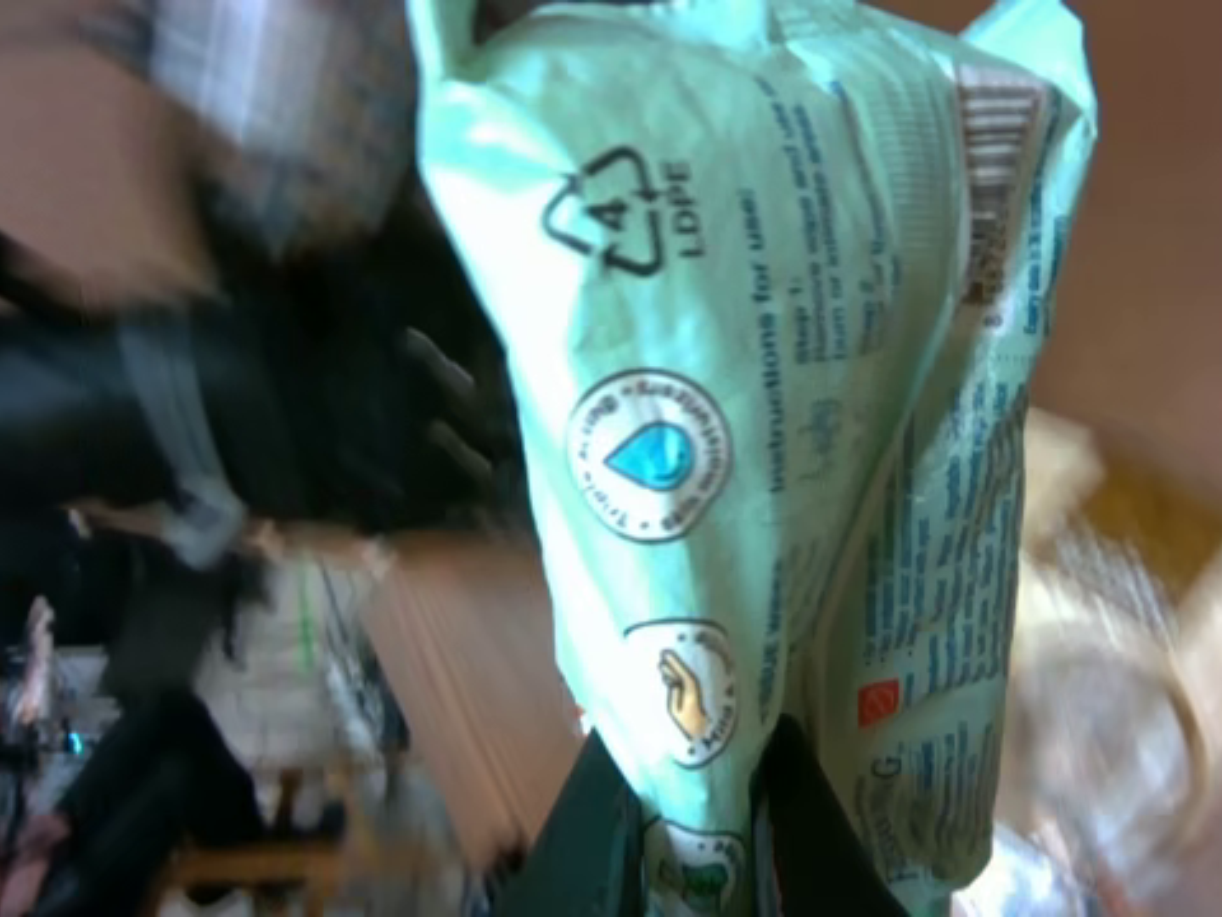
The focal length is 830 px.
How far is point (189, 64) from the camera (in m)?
0.187
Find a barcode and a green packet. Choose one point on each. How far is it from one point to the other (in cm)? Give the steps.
Barcode: pixel (999, 92), depth ≈ 8.4 cm
Green packet: pixel (757, 187), depth ≈ 6.7 cm
Gap in the image plane ≈ 2.9 cm
Depth gap = 8.4 - 6.7 = 1.7 cm
Distance = √(gap in the image plane² + depth gap²) = √(2.9² + 1.7²) = 3.4 cm
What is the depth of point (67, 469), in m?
0.195
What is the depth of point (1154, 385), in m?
0.381
